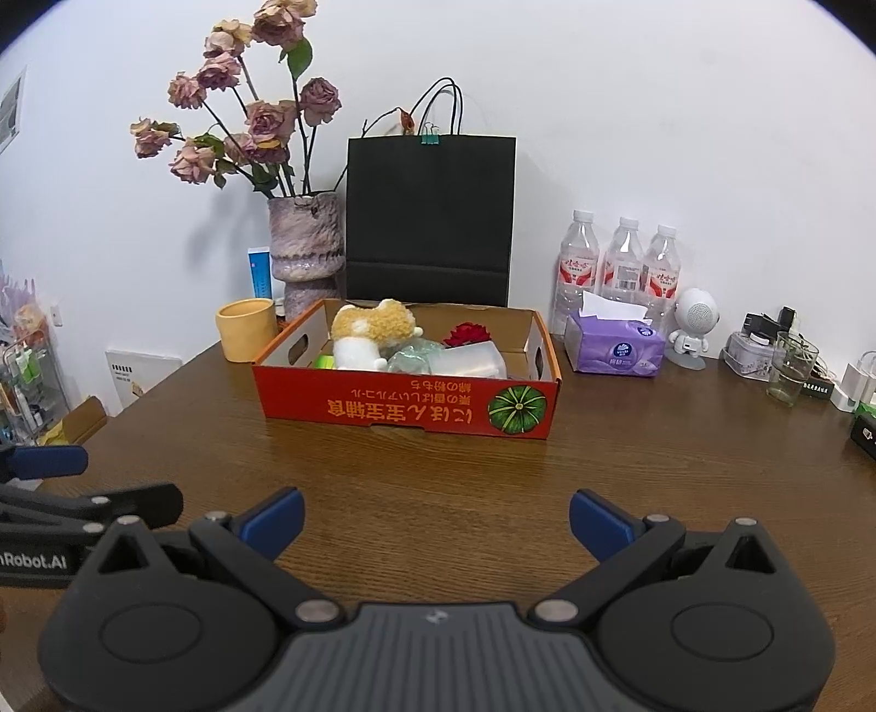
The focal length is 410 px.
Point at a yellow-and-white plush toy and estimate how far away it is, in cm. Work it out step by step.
Location: (360, 332)
Edges: (332, 339), (422, 331)
Size in pixels = sqrt((422 - 332)^2 + (339 - 331)^2) = 90 px
Actual size ≈ 11.3 cm
Depth = focal length * actual size / size in pixels = 410 * 11.3 / 90 = 51.5 cm
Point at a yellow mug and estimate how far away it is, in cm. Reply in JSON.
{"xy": [247, 322], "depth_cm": 56.0}
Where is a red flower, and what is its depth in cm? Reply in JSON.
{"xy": [470, 332], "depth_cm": 52.4}
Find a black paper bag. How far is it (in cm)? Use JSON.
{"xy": [430, 213], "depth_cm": 55.4}
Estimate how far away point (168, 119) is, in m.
0.64
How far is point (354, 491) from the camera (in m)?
0.36
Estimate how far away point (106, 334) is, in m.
1.01
